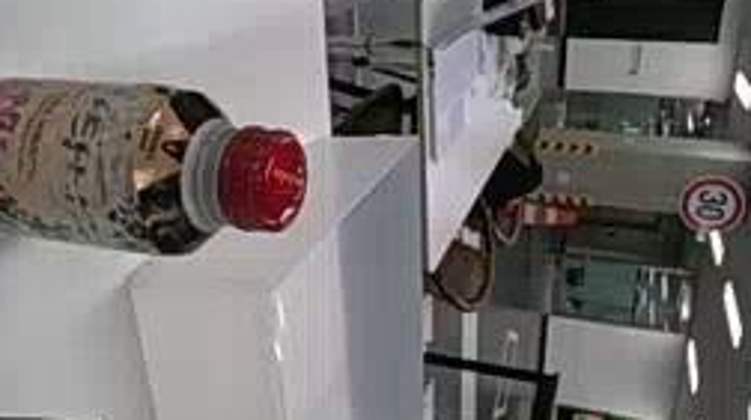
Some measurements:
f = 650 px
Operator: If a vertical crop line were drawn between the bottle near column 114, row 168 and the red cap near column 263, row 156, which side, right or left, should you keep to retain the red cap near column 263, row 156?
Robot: right
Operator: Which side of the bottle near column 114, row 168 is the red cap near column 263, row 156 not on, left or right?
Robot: left
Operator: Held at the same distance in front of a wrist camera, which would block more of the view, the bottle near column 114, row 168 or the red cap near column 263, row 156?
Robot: the bottle
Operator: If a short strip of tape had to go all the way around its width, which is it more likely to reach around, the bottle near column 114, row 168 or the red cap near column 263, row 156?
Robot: the red cap
